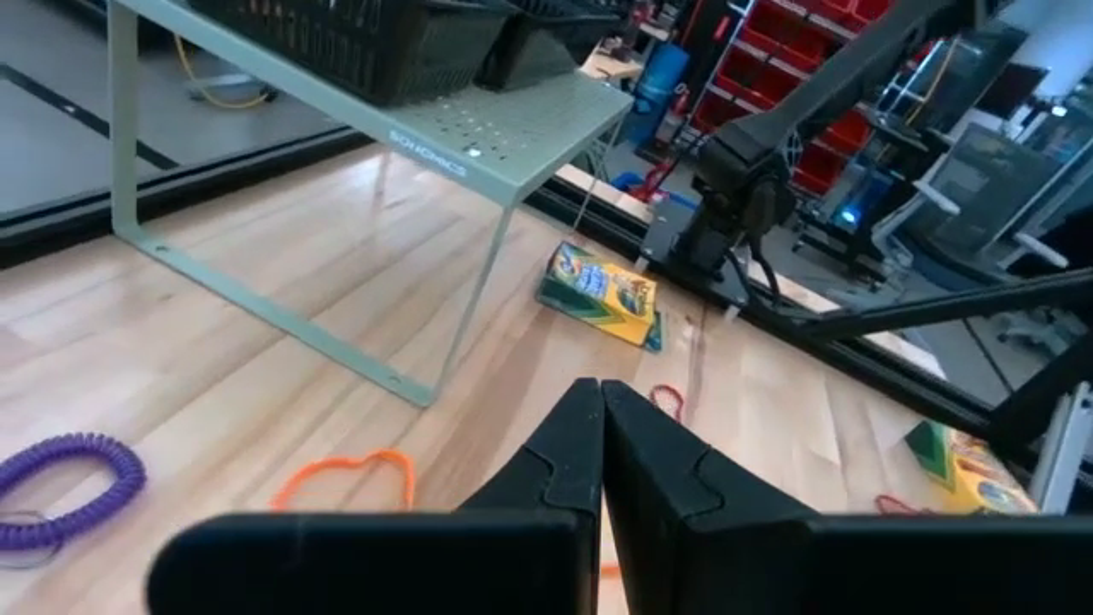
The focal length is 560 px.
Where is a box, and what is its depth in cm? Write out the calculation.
Location: (590, 289)
Opposite edges: (547, 269), (658, 319)
Size in the image = sqrt((658 - 547)^2 + (319 - 269)^2) = 122 px
Real size ≈ 10.3 cm
Depth = focal length * real size / size in the image = 560 * 10.3 / 122 = 47.3 cm
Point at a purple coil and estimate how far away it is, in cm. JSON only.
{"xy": [99, 509], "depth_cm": 21.7}
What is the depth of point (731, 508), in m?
0.059
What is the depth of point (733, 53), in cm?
352.5
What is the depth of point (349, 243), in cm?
42.8
